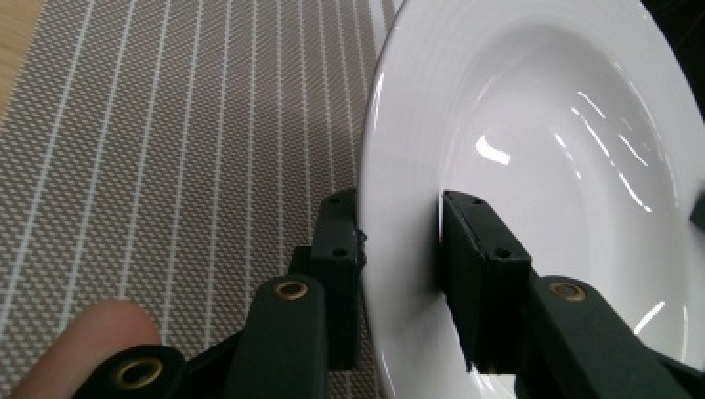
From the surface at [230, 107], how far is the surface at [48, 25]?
6.5 cm.
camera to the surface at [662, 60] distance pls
17.1 cm.
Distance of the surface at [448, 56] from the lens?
10.3 cm.
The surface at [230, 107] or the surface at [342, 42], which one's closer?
The surface at [230, 107].
